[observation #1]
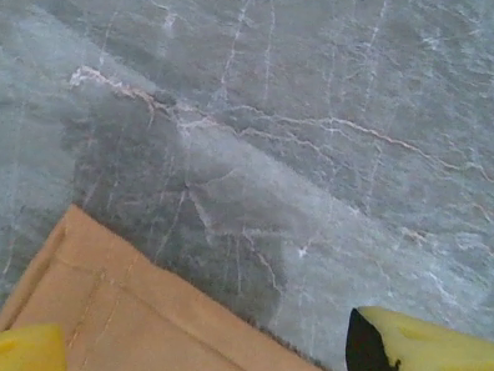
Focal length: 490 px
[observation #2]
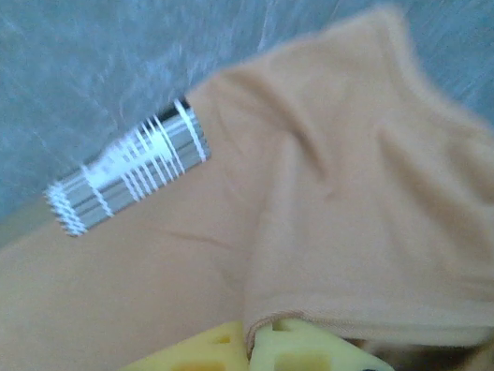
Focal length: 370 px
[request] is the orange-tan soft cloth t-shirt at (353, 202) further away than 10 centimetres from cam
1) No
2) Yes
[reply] 2
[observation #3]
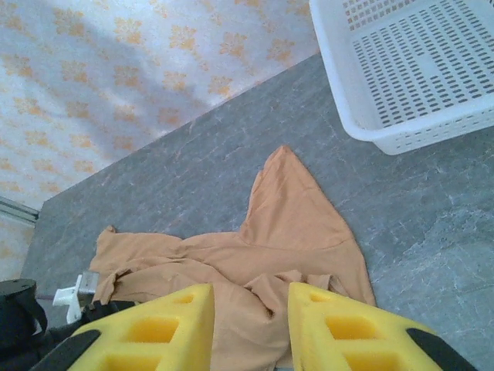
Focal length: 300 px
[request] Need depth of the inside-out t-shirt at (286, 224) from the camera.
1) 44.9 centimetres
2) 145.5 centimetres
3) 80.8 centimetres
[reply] 1
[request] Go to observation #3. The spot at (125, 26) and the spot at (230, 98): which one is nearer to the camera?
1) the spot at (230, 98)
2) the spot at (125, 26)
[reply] 2
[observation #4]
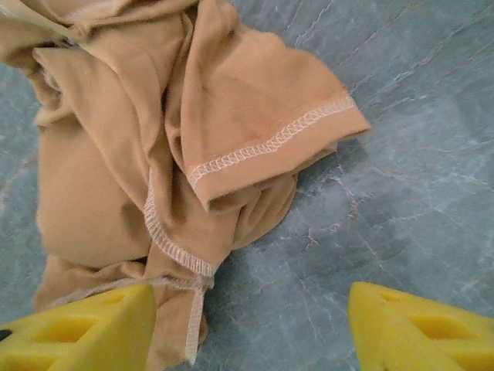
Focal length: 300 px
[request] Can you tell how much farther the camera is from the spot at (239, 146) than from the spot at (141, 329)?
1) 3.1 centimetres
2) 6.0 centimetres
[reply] 2
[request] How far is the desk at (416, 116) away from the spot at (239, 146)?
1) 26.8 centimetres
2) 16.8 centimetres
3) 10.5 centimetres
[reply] 3
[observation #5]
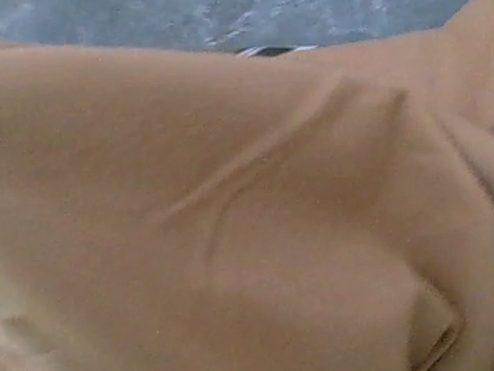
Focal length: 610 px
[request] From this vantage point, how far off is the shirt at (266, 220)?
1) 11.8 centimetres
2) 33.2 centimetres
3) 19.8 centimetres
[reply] 1
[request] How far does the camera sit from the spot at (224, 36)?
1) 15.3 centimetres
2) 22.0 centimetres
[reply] 2
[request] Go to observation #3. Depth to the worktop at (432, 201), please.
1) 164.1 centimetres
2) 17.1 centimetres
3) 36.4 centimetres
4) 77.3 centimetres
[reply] 3
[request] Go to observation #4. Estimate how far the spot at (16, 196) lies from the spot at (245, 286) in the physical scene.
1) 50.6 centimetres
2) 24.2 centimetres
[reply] 2
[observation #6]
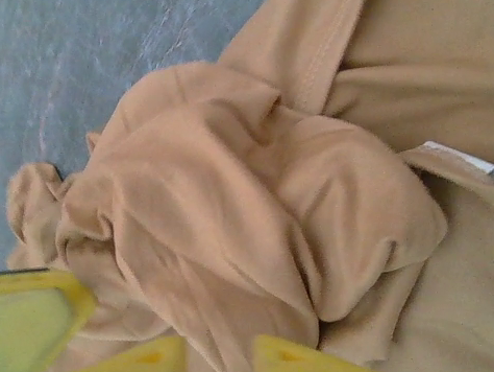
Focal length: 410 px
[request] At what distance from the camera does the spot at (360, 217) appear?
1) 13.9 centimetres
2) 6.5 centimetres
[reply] 1
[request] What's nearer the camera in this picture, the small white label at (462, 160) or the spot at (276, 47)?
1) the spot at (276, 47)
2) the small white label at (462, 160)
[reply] 2
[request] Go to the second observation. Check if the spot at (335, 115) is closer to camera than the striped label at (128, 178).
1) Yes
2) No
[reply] 2
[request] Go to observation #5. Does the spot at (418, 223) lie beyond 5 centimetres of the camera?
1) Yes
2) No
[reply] 1
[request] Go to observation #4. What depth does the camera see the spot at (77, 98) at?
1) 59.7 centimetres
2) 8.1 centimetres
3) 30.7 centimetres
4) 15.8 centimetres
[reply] 4
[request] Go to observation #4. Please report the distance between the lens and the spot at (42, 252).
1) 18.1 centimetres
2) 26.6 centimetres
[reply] 2
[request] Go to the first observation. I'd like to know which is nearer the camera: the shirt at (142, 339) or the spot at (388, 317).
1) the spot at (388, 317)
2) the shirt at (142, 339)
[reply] 1
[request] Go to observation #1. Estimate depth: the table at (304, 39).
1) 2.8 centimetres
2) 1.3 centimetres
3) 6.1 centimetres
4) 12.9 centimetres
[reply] 4
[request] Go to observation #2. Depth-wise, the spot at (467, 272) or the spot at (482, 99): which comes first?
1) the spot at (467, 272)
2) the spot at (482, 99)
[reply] 1
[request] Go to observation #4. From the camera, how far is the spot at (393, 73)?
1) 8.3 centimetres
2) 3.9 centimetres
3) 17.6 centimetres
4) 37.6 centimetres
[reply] 3
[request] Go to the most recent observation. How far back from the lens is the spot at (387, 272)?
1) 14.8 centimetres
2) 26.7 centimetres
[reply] 1
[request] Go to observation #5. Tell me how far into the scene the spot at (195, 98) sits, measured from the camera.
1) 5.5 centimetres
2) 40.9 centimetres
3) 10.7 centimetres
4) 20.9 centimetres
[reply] 3
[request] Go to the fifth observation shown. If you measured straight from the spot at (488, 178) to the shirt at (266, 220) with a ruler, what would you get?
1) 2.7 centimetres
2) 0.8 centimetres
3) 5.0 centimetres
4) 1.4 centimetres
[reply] 3
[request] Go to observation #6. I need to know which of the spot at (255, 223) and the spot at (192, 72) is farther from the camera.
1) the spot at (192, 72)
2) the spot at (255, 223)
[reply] 1
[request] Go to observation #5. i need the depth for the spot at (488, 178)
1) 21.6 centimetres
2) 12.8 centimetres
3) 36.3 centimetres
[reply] 2
